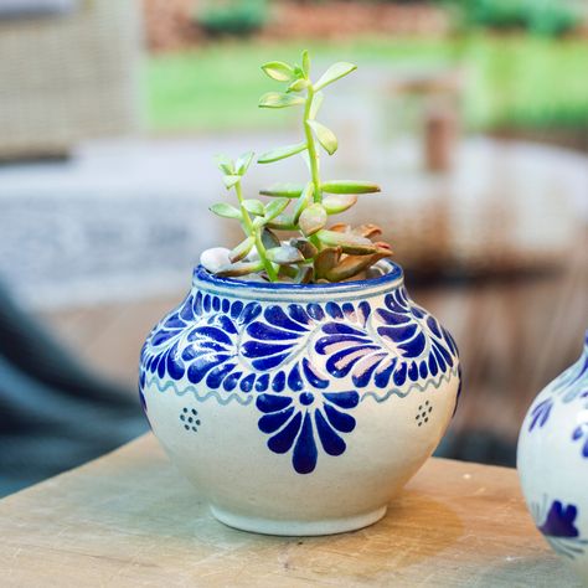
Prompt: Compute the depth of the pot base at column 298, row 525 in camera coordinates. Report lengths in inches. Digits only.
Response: 33.2

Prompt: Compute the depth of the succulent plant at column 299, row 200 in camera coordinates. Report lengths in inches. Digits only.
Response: 32.8

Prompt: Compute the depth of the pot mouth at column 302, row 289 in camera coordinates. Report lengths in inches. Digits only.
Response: 32.0

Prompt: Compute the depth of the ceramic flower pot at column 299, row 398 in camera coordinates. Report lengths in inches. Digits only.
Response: 31.4

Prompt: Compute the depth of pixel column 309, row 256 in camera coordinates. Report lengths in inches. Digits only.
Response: 32.9

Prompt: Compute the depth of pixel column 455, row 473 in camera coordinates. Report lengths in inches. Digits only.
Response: 37.1

